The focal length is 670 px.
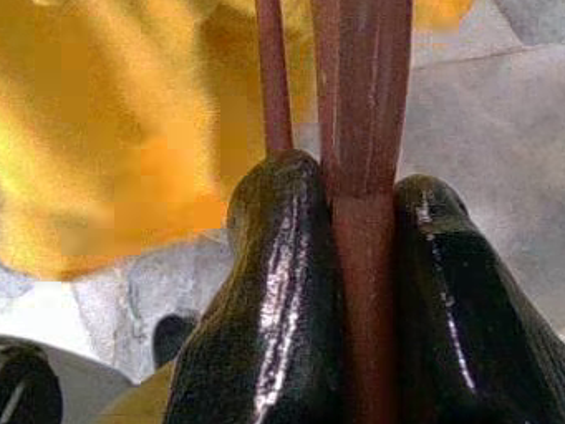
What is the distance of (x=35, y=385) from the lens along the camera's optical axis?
0.467m

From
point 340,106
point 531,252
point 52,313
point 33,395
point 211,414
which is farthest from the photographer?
point 52,313

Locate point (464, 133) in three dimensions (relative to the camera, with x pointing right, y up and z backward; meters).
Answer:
(0.202, 0.086, -0.734)

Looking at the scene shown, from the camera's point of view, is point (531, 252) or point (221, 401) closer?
point (221, 401)

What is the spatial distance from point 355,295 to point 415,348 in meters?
0.010

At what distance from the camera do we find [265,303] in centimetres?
6.4

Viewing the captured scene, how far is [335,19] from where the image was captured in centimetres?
8.3

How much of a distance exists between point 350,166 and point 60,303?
0.827m

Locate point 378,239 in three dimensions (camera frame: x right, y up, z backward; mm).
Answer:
(11, -3, -78)

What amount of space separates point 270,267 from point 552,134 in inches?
27.79

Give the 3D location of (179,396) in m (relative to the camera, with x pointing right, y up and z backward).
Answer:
(-0.009, -0.017, -0.061)

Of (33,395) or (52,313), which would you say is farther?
(52,313)

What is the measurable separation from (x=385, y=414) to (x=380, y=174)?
2.9cm

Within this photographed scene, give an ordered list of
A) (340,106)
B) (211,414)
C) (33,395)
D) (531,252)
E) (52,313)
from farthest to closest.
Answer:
(52,313) > (531,252) > (33,395) > (340,106) > (211,414)

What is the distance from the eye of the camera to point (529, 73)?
72.2cm

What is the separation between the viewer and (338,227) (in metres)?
0.079

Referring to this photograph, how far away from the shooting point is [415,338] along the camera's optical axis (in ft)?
0.216

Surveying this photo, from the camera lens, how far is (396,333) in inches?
2.80

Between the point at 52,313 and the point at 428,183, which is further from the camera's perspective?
the point at 52,313

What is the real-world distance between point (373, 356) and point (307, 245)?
0.013 metres

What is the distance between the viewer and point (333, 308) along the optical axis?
6.7 centimetres

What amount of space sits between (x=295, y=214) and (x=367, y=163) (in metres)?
0.013

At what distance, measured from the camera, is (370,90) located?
8.1 cm
